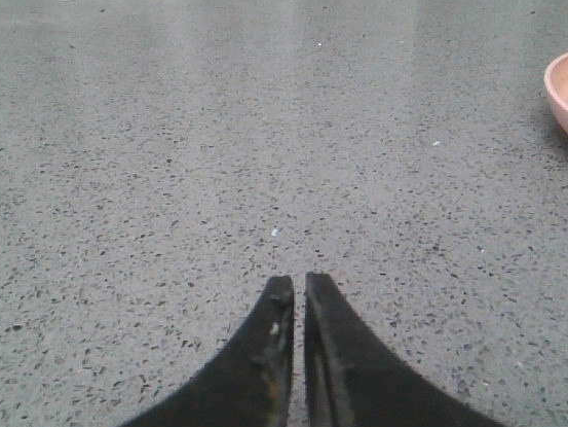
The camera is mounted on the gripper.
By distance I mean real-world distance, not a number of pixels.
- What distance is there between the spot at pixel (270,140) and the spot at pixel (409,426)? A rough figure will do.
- 253 millimetres
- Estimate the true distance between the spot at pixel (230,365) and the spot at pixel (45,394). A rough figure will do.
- 118 millimetres
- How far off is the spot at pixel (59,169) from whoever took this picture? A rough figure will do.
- 282 millimetres
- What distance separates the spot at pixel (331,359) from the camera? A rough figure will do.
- 77 millimetres
